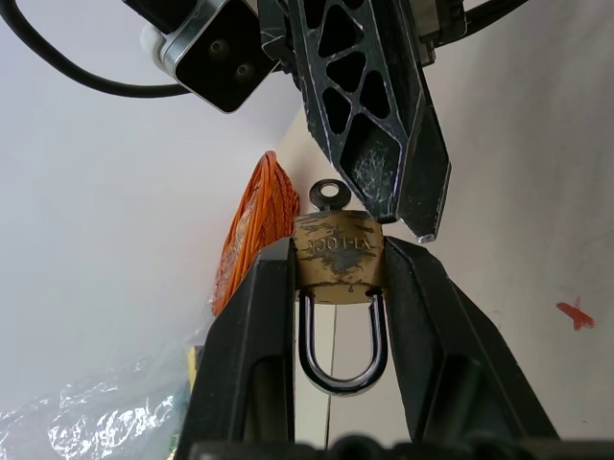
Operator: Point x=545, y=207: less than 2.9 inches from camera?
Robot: no
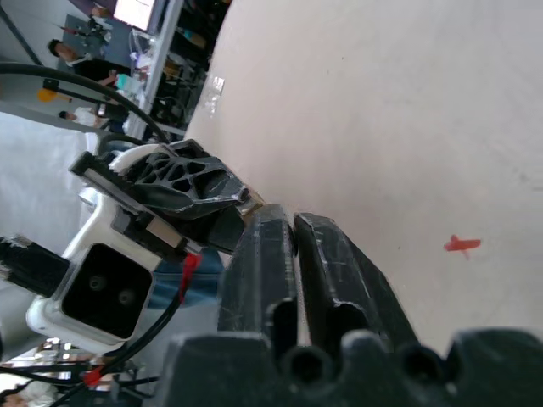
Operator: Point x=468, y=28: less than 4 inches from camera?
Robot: no
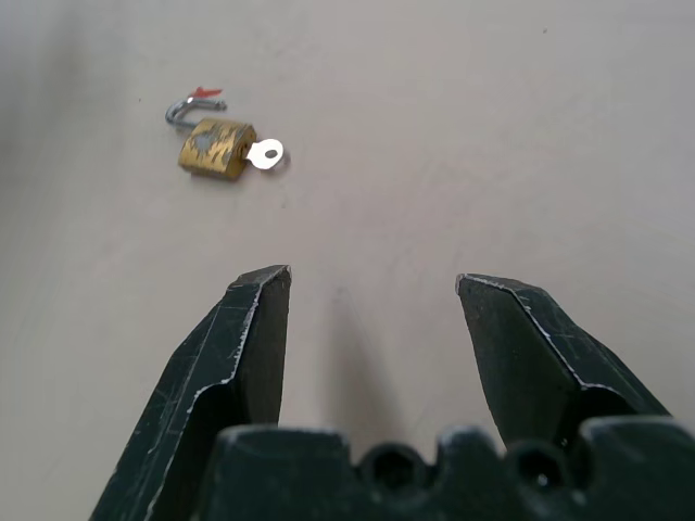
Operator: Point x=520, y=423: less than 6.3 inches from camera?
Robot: yes
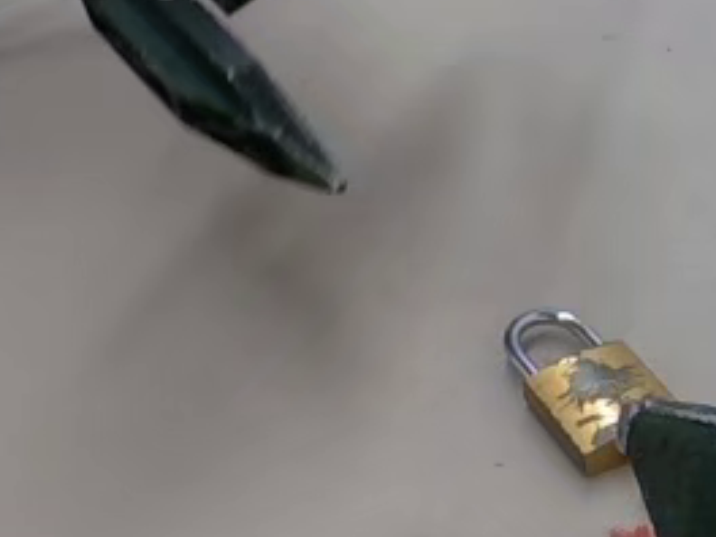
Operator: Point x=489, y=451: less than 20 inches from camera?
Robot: yes
